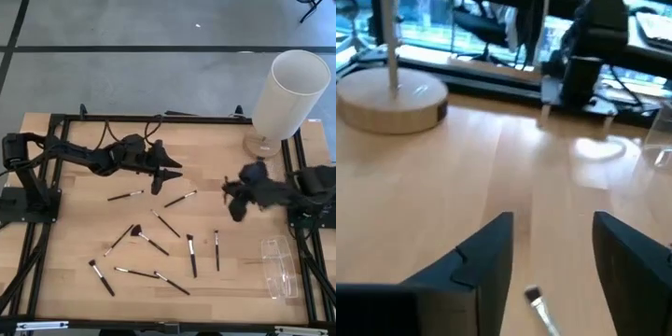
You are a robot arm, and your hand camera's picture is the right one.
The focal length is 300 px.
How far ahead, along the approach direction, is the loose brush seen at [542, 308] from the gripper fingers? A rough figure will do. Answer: The loose brush seen at [542, 308]: 0.09 m.
